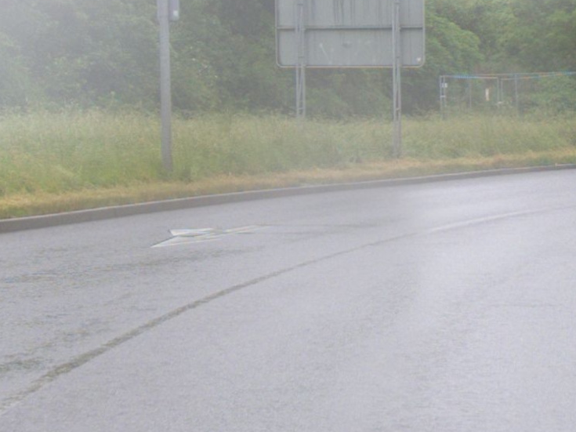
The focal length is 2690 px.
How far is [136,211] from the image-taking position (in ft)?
106

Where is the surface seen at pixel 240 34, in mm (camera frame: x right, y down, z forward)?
(-1331, -5056, 75026)

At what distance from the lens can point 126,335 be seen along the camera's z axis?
17.2m

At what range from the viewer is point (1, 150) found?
122ft

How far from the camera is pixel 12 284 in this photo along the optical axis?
2166 centimetres

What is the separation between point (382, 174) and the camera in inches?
1753

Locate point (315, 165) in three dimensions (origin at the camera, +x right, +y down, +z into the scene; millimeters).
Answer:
(455, -826, 44602)

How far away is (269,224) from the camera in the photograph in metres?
31.8

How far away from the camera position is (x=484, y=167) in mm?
50609

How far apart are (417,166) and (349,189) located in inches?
192

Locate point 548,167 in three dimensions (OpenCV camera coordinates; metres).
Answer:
(5.27, -0.99, 54.62)

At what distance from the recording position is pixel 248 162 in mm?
41864

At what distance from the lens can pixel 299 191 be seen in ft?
130
